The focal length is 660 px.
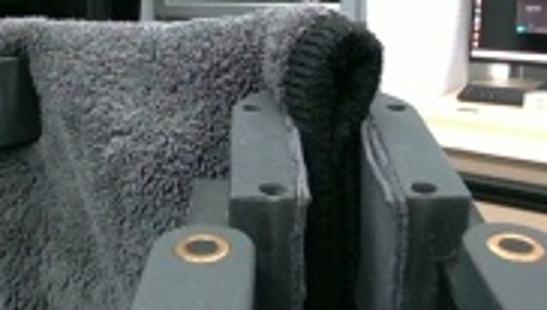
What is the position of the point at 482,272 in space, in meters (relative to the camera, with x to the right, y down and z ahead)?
(0.020, 0.011, 0.065)

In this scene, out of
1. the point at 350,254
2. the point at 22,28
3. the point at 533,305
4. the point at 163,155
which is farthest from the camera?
the point at 22,28

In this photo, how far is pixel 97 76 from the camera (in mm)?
153

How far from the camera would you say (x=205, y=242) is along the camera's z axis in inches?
2.69

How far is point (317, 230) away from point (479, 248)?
0.027 m

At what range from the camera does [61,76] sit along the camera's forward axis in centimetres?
16.6

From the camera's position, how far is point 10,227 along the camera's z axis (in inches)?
7.28

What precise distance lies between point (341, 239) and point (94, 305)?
0.093 metres

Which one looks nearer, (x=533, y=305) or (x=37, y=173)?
(x=533, y=305)

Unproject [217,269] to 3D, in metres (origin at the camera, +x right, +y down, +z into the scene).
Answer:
(-0.005, 0.011, 0.064)

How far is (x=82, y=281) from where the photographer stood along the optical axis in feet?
0.546

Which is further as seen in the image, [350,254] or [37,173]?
[37,173]

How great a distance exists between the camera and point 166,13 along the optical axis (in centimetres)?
173.2

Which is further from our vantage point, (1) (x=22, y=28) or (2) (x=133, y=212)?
(1) (x=22, y=28)

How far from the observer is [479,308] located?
0.065 m

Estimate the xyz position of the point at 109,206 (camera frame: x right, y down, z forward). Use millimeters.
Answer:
(-35, 11, 141)

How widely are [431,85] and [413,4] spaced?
8.70 inches

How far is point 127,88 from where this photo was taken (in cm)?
13.9

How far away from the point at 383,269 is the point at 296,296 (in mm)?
11

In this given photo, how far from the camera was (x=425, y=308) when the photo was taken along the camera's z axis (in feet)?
0.263

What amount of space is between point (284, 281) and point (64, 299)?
11.2 centimetres

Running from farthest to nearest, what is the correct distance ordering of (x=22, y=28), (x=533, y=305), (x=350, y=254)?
(x=22, y=28) → (x=350, y=254) → (x=533, y=305)

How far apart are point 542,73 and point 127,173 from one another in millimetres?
1853
